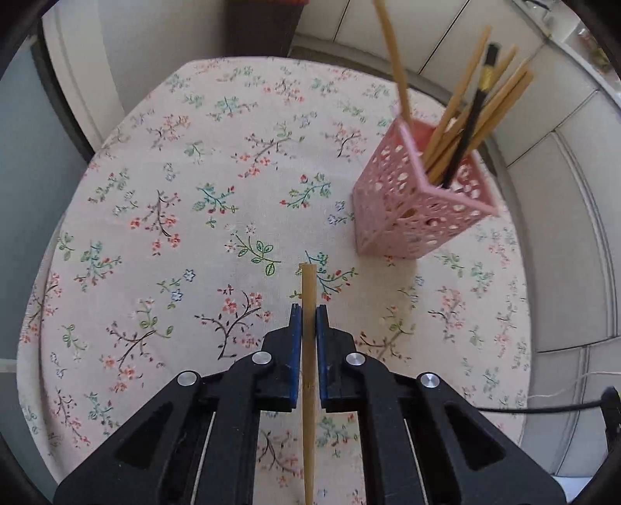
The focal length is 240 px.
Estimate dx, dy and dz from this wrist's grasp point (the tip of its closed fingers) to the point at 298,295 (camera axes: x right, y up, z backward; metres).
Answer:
(-0.009, 0.003, -0.051)

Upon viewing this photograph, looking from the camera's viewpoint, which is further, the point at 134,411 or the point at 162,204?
the point at 162,204

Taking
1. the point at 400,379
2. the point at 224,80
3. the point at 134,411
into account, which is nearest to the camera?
the point at 400,379

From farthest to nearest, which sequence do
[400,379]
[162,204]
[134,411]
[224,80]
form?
1. [224,80]
2. [162,204]
3. [134,411]
4. [400,379]

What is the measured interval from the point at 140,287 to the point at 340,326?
162mm

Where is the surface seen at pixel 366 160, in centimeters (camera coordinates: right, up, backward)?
(6.2, 10.2, -24.4)

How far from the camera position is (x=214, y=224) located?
0.600ft

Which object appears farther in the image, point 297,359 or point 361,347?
point 361,347

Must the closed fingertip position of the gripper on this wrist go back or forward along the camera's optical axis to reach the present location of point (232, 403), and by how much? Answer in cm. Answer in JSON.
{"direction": "back", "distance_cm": 7.5}

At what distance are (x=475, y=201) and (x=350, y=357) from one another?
0.119m

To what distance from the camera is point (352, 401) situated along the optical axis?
6.4 centimetres

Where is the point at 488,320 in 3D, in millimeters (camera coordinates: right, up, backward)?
(210, -79, -217)

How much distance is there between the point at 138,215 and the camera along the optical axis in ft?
0.552

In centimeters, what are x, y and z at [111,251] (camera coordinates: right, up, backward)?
(-17.0, 0.2, -15.2)

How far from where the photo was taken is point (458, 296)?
216 millimetres

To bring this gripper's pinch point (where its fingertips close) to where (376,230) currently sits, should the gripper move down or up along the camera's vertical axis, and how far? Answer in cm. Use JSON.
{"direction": "up", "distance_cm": 5.2}

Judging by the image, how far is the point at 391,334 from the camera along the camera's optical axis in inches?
7.38

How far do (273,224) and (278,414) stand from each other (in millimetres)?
150

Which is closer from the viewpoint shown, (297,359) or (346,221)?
(297,359)

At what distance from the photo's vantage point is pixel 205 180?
19.3 cm

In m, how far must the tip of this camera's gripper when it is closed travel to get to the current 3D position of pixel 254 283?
0.063

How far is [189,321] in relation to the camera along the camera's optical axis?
0.508 feet

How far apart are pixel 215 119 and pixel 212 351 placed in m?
0.230

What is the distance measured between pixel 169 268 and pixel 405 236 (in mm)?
183

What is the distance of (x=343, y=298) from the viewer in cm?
18.9

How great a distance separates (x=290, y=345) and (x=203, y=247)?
0.123m

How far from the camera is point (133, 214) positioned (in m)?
0.167
